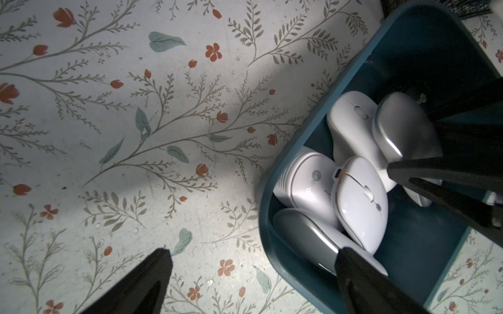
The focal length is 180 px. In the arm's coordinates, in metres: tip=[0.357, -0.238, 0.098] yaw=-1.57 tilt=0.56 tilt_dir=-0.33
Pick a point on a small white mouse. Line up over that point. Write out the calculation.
Small white mouse: pixel (359, 192)
Going straight down, the gripper lands at: (234, 214)
Offset right in the image: about 0.092 m
Offset up in the image: about 0.026 m
Image right, in the arm's axes = (cos(yaw), sin(yaw)) = (cos(-1.57), sin(-1.57)) = (0.001, -1.000)
Image up, in the arm's axes = (-sin(yaw), cos(yaw)) = (1.000, 0.001)
Move = offset right * image right + offset up * image up = 0.092 * (0.001, -1.000) + 0.026 * (1.000, 0.001) = (0.026, -0.092) m
Target = tip + move = (0.357, -0.238) + (0.026, -0.092) = (0.383, -0.330) m
Length of the move = sqrt(0.026^2 + (-0.092)^2) = 0.096 m
Lined up to begin with (within 0.02 m)? 0.096 >= 0.02, so no
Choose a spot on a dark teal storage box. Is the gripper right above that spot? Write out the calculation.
Dark teal storage box: pixel (423, 46)
Going straight down, the gripper lands at: (234, 214)
Offset right in the image: about 0.177 m
Offset up in the image: about 0.153 m
Image right, in the arm's axes = (cos(yaw), sin(yaw)) = (cos(-1.57), sin(-1.57)) = (0.001, -1.000)
Image up, in the arm's axes = (-sin(yaw), cos(yaw)) = (1.000, 0.001)
Move = offset right * image right + offset up * image up = 0.177 * (0.001, -1.000) + 0.153 * (1.000, 0.001) = (0.153, -0.177) m
Target = tip + move = (0.357, -0.238) + (0.153, -0.177) = (0.510, -0.415) m
Length of the move = sqrt(0.153^2 + (-0.177)^2) = 0.234 m
Lined up (within 0.02 m)? 0.234 >= 0.02, so no
